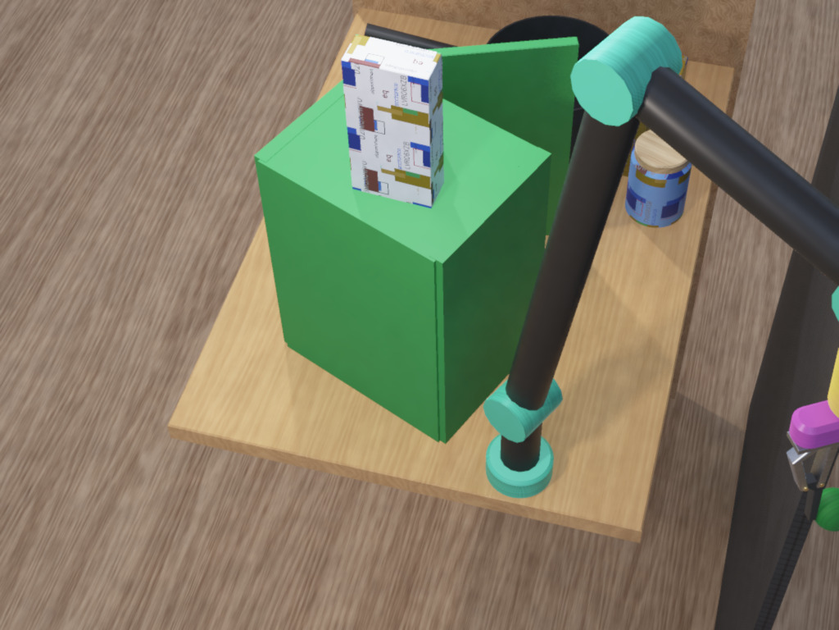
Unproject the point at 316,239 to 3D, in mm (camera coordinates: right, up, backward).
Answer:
(-115, 85, -1584)

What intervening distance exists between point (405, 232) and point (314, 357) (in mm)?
355

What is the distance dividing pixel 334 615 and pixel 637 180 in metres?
1.058

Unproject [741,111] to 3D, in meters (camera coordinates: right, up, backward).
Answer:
(0.746, 0.472, -3.290)

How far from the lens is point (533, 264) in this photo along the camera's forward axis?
65.67 inches

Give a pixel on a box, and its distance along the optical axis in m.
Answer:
(394, 120), 1.419 m

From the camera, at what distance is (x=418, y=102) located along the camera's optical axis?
1388 mm

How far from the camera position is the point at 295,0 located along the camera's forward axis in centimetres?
357.6

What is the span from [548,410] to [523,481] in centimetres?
11.6

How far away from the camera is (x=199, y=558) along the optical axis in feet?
8.525

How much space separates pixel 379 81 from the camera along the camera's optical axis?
1385 mm

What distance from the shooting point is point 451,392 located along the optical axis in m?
1.653

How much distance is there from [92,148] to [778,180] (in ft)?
7.978

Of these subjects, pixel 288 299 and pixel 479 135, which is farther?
pixel 288 299

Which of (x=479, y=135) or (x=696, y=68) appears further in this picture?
(x=696, y=68)

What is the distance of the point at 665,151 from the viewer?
185.1cm

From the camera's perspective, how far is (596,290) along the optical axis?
1.862 m

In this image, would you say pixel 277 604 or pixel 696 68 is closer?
pixel 696 68
